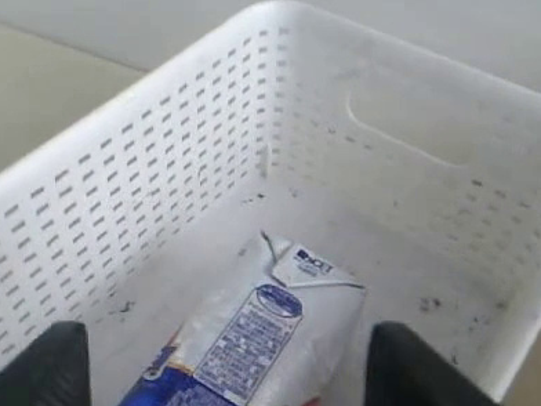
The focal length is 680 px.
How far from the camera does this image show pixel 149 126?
0.772ft

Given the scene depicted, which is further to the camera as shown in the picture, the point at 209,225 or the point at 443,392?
the point at 209,225

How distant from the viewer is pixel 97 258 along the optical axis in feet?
0.809

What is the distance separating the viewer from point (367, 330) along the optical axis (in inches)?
10.58

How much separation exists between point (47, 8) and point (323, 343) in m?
0.261

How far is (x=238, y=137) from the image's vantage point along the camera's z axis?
11.38 inches

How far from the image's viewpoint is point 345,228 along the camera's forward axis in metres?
0.299

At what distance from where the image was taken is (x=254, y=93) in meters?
0.282

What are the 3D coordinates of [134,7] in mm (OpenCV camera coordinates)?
(-70, -101, 344)

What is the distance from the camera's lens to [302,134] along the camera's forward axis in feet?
0.965

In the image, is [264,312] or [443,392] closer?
[443,392]

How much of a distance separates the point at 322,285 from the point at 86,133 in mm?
92

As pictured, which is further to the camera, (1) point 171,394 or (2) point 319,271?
(2) point 319,271

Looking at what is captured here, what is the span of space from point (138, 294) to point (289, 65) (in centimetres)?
11.2

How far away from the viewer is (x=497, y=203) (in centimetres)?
25.7

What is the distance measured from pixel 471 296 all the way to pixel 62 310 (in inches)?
6.26

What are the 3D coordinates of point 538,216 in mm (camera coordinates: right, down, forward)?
(92, 4, 244)

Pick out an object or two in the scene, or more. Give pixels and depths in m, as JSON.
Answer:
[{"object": "milk carton", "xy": [228, 398], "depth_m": 0.195}]
